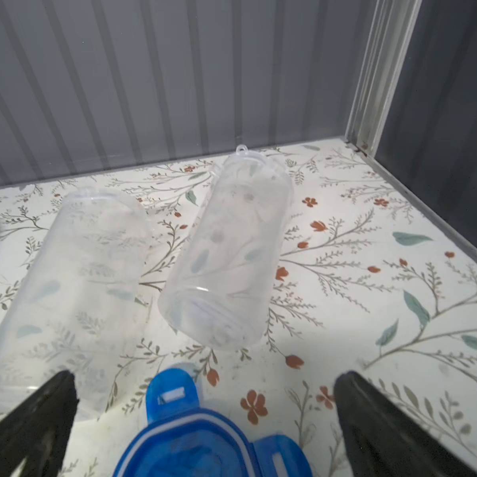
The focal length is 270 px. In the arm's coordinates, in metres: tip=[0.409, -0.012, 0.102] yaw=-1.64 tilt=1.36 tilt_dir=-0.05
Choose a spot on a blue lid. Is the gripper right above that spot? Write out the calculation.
Blue lid: pixel (190, 443)
Where the gripper would land: (223, 460)
Gap right in the image ≈ -0.019 m
Gap up in the image ≈ 0.008 m
Image right, in the arm's axes = (cos(yaw), sin(yaw)) = (cos(-1.64), sin(-1.64)) = (-0.069, -0.998)
Image up, in the arm's axes = (-sin(yaw), cos(yaw)) = (0.998, -0.069)
Move = gap right × image right + gap up × image up = -0.019 × (-0.069, -0.998) + 0.008 × (0.998, -0.069) = (0.009, 0.018) m
Target = tip + move = (0.409, -0.012) + (0.009, 0.018) = (0.418, 0.006) m
Distance to move = √(0.009² + 0.018²) = 0.02012 m
Lined up (within 0.02 m)? 0.02012 ≥ 0.02, so no
